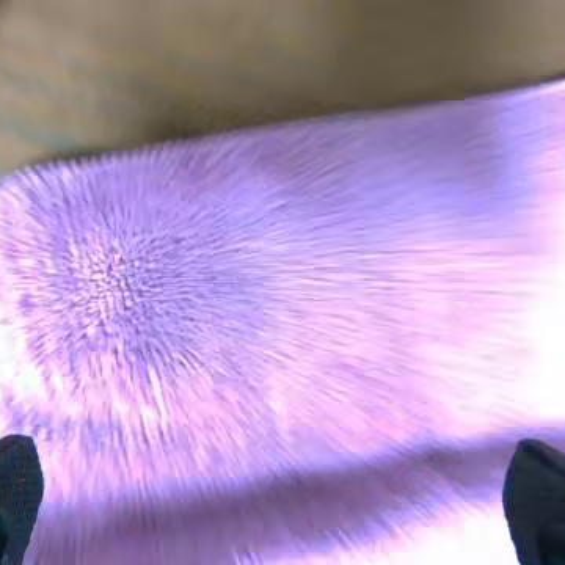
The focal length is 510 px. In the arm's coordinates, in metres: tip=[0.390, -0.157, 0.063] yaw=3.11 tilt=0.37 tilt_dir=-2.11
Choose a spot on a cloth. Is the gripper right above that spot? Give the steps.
Cloth: at (231, 298)
Going straight down, the gripper lands at: (221, 354)
Error right in the picture ≈ 0.003 m
Error up in the picture ≈ 0.019 m
Picture right, in the arm's axes = (cos(yaw), sin(yaw)) = (cos(3.11), sin(3.11)) = (-1.000, 0.032)
Picture up, in the arm's axes = (-sin(yaw), cos(yaw)) = (-0.032, -1.000)
Move = error right × picture right + error up × picture up = 0.003 × (-1.000, 0.032) + 0.019 × (-0.032, -1.000) = (-0.004, -0.019) m
Target = tip + move = (0.390, -0.157) + (-0.004, -0.019) = (0.386, -0.176) m
Distance to move = √((-0.004)² + (-0.019)²) = 0.019 m
Lined up (within 0.02 m)? 0.019 < 0.02, so yes
